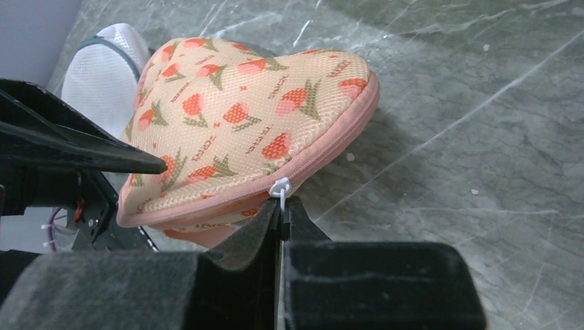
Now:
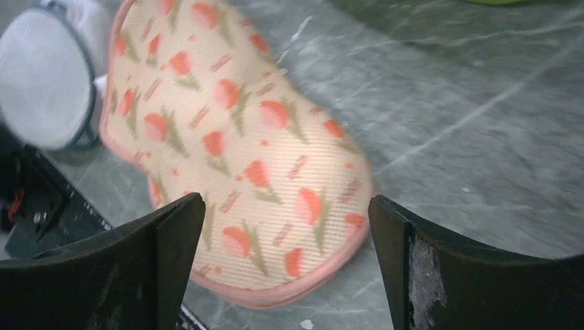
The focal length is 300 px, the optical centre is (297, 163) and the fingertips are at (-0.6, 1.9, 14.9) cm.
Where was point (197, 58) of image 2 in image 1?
[185, 63]
